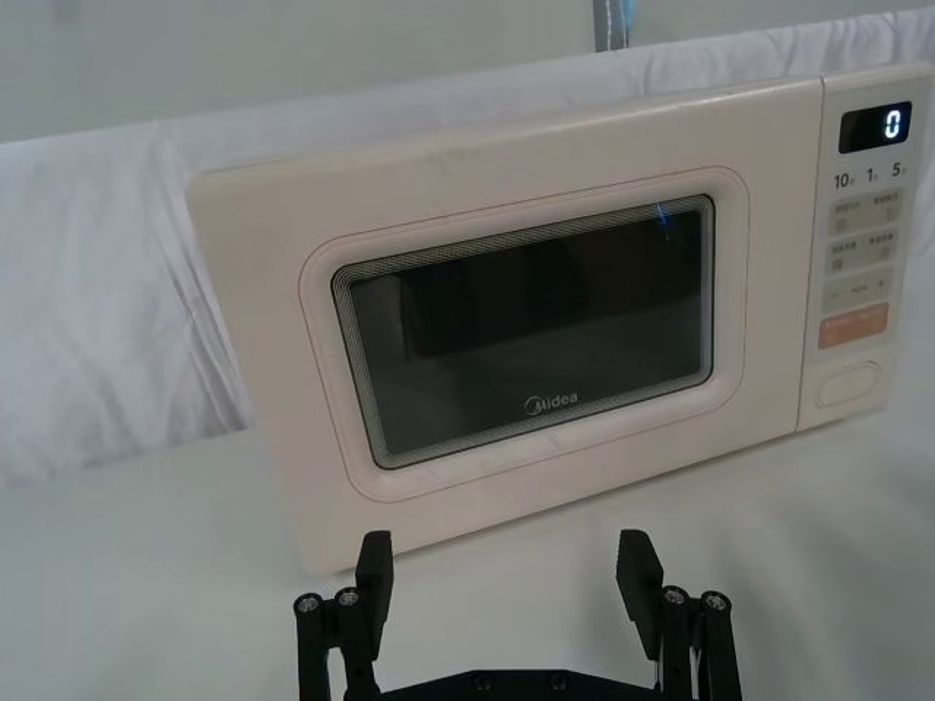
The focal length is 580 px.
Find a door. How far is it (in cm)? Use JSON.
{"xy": [526, 336], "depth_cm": 33.5}
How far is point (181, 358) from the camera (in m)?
0.602
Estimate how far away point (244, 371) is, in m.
0.286
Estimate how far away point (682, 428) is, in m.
0.384
